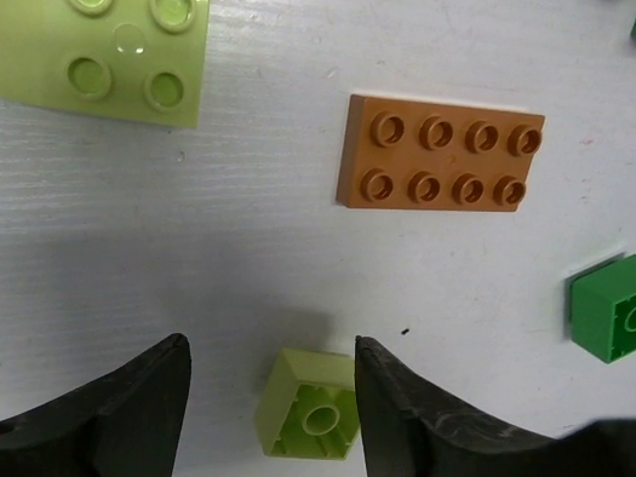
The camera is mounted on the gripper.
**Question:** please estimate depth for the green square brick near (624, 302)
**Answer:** 18.5 centimeters

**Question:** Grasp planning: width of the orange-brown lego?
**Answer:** 3.1 centimeters

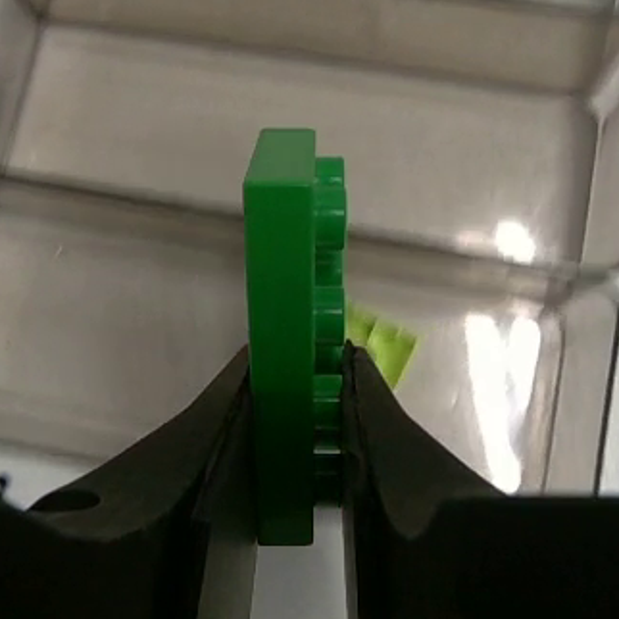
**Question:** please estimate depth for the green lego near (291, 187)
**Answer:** 10.0 centimeters

